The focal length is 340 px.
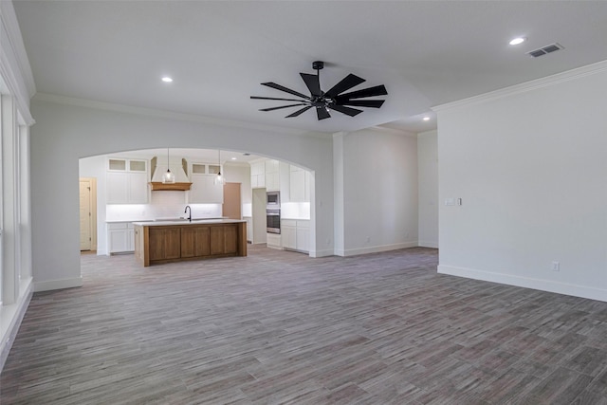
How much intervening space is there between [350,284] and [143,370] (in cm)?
336

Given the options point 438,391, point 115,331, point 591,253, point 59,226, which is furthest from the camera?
point 59,226

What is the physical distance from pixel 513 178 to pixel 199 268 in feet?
19.2

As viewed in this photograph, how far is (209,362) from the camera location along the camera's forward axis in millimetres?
2744

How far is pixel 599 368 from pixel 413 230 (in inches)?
280

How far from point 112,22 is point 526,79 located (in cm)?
518

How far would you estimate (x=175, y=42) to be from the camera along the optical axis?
3.52 meters

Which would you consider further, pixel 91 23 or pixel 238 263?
pixel 238 263

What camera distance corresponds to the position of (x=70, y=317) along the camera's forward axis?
152 inches

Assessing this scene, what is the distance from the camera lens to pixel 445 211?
602 centimetres

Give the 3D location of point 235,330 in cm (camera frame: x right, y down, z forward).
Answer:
(-69, 131, 344)

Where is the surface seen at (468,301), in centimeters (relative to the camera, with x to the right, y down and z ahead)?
(212, 127, 433)

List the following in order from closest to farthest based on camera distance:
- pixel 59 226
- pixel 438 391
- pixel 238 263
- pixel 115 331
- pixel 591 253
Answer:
pixel 438 391 < pixel 115 331 < pixel 591 253 < pixel 59 226 < pixel 238 263

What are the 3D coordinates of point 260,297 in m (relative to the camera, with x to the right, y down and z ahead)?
(-0.60, 1.31, 4.64)

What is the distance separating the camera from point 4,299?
3504 mm

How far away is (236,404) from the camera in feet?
7.06

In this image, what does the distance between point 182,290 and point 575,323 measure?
490cm

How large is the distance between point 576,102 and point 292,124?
4772 mm

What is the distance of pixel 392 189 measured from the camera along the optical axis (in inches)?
360

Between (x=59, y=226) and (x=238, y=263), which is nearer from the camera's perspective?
(x=59, y=226)

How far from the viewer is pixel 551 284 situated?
4699mm

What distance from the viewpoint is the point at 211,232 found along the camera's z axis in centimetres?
817

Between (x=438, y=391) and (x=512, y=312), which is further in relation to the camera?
(x=512, y=312)
